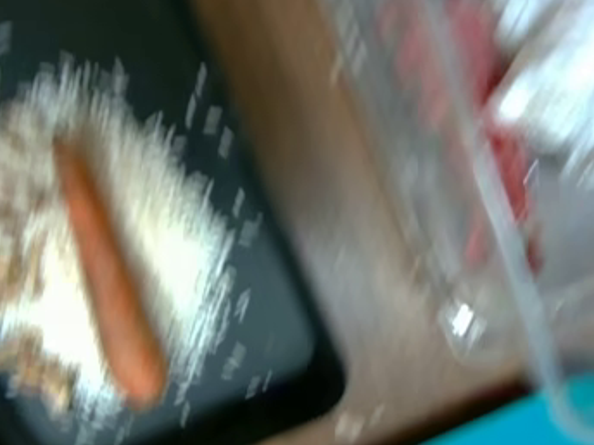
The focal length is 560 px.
For the brown sausage, the width is 1.8 centimeters.
The object referred to as the brown sausage is roughly 12.4 centimeters long.
